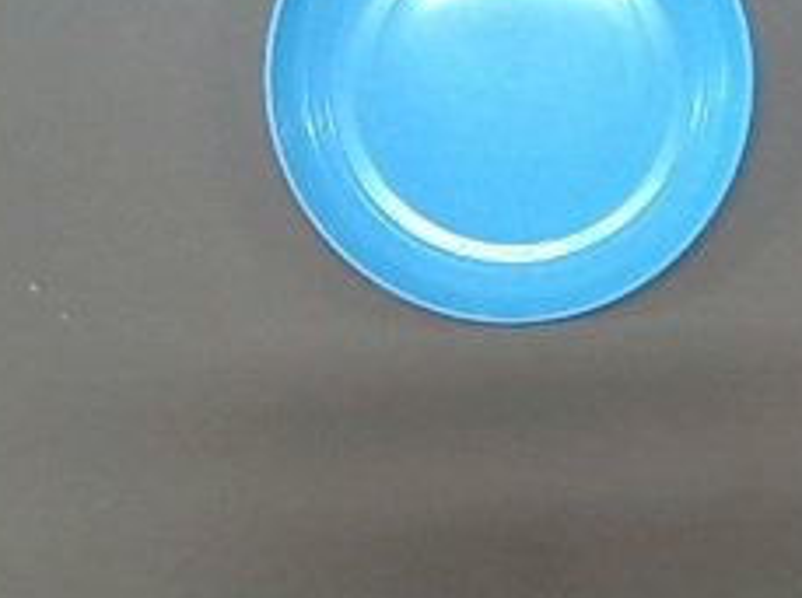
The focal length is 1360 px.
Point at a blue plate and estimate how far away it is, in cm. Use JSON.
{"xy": [509, 64], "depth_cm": 56.6}
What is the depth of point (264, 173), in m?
0.575
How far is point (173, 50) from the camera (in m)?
0.570
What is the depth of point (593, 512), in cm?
59.0
